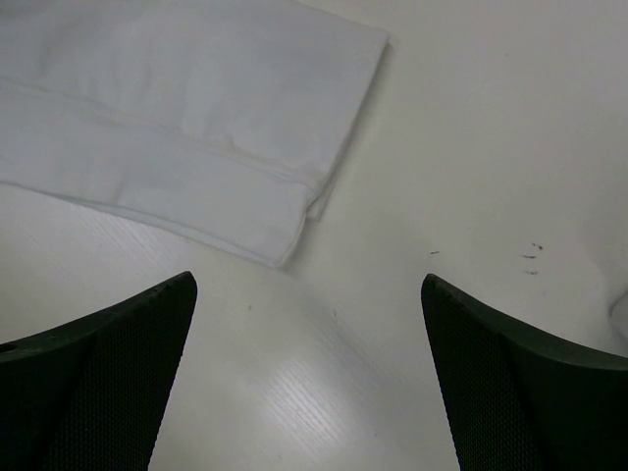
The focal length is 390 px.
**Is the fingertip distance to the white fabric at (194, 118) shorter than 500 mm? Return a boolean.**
True

